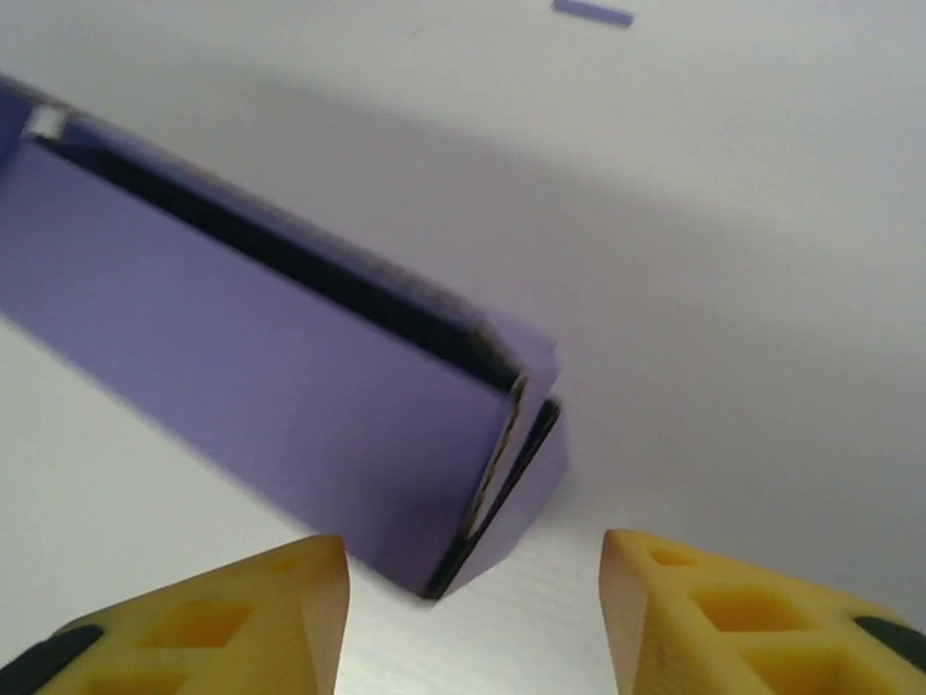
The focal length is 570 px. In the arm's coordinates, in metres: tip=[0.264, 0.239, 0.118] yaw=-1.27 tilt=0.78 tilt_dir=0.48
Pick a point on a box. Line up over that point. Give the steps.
Box: at (428, 478)
Spot straight below the gripper: (476, 559)
Gap right in the picture ≈ -0.008 m
Gap up in the picture ≈ 0.014 m
Picture right, in the arm's axes = (cos(yaw), sin(yaw)) = (cos(-1.27), sin(-1.27)) = (0.296, -0.955)
Picture up, in the arm's axes = (-sin(yaw), cos(yaw)) = (0.955, 0.296)
Move = gap right · picture right + gap up · picture up = -0.008 · (0.296, -0.955) + 0.014 · (0.955, 0.296) = (0.011, 0.012) m
New position = tip + move = (0.264, 0.239) + (0.011, 0.012) = (0.275, 0.251) m
Length of the move = √(0.011² + 0.012²) = 0.016 m
Lined up already (within 0.02 m)? 0.016 < 0.02, so yes
